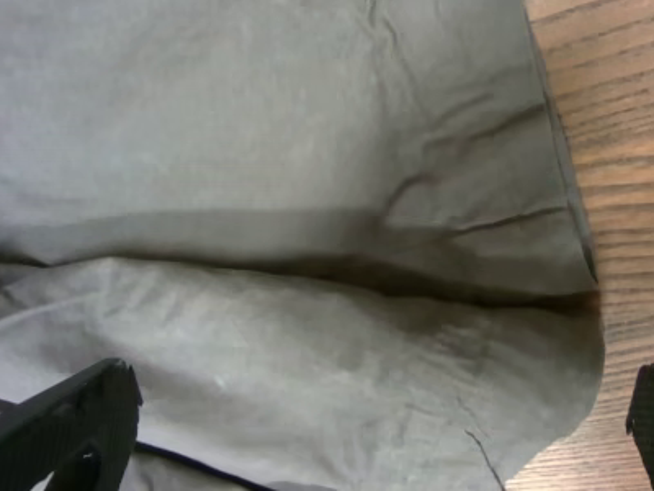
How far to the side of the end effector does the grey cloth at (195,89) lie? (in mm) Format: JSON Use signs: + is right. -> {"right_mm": -76}
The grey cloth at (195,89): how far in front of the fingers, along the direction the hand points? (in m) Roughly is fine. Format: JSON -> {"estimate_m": 0.14}
